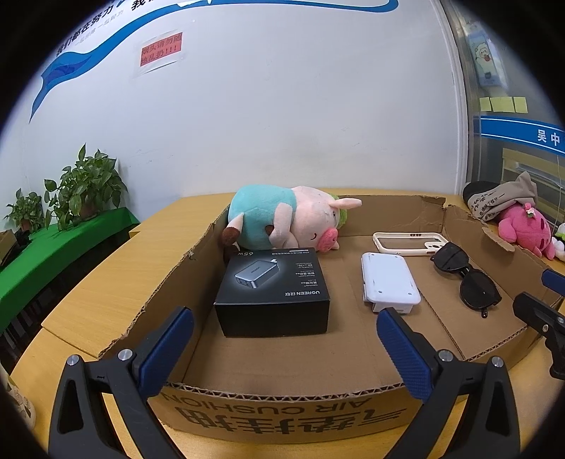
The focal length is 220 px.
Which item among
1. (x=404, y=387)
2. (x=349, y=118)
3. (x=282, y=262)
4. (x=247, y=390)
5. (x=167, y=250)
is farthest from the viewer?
(x=349, y=118)

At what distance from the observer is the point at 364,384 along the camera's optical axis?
0.14m

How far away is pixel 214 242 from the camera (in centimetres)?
25.4

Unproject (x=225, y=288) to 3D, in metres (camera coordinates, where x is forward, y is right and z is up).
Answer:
(0.194, -0.055, -0.041)

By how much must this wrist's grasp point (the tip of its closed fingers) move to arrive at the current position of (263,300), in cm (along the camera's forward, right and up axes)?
(4.8, -1.7, -1.2)

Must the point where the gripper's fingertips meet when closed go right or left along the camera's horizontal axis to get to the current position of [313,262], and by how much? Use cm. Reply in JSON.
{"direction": "right", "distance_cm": 3.2}

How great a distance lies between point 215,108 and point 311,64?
1.371 feet

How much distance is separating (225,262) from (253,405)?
0.745 ft

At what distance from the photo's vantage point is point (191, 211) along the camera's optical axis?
63.9 centimetres

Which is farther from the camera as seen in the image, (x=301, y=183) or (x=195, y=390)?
(x=301, y=183)

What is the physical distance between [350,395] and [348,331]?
0.432ft

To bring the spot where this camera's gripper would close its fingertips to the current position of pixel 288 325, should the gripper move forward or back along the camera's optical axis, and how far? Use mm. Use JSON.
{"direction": "forward", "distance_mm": 57}

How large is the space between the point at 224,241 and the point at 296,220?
0.328ft

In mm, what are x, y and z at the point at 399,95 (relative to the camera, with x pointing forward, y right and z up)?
(655, 485, 621)

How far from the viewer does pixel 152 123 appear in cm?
71.9

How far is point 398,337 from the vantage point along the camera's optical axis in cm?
8.0

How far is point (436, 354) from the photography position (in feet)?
0.20

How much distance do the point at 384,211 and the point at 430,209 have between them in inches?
4.53

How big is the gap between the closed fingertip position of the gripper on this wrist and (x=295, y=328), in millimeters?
73

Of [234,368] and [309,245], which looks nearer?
[234,368]

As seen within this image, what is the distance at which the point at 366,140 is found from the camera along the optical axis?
0.76m

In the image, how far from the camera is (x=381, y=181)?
82.8 cm

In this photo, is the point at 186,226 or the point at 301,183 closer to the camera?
the point at 186,226

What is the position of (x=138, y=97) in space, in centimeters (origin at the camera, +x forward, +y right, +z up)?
(65.4, -66.7, 67.1)

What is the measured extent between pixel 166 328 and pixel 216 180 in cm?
84.8

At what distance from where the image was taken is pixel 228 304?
176mm

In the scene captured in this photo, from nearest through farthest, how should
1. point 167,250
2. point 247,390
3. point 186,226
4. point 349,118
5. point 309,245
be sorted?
point 247,390 < point 309,245 < point 167,250 < point 186,226 < point 349,118
